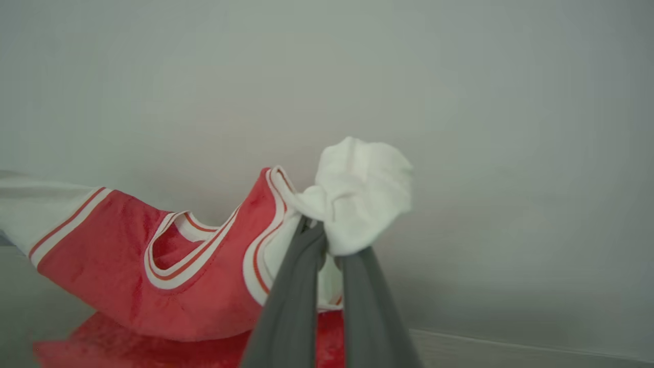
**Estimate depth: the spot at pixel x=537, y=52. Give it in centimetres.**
Depth: 19.1 cm.

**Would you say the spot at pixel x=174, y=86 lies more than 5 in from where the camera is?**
yes

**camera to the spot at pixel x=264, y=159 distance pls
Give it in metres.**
0.299 m or so.

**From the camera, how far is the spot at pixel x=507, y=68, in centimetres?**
About 20.2 cm from the camera.

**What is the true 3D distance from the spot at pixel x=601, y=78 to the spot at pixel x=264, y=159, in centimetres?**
Roughly 32.5 cm in a straight line.

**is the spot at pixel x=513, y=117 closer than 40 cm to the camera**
yes

